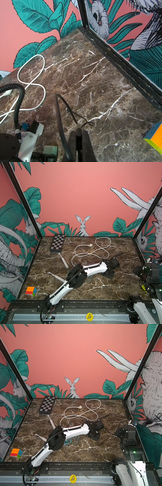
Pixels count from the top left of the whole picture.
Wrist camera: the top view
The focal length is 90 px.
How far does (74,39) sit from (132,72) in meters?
0.354

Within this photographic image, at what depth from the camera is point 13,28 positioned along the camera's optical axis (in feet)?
1.537

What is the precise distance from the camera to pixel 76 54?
1.593 ft

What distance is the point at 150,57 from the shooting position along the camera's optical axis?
31.7 cm

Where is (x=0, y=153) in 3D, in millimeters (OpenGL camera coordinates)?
(-129, -107, -137)

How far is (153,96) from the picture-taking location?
0.318 metres

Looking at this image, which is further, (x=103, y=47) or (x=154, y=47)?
(x=103, y=47)

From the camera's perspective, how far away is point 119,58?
44.5cm

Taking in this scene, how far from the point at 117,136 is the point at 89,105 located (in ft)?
0.409

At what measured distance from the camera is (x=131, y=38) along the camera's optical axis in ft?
1.141

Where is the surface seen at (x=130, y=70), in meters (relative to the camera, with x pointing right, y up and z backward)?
(0.213, 0.043, -0.404)

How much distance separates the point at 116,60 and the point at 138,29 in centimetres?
14.0

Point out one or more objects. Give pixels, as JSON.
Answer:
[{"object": "black cable", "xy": [59, 119]}]

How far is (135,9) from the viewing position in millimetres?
278

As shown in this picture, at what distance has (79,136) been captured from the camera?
8.2 centimetres

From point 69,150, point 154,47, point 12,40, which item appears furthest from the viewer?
point 12,40

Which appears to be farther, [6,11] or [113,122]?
[6,11]

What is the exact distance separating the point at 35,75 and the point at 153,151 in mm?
553
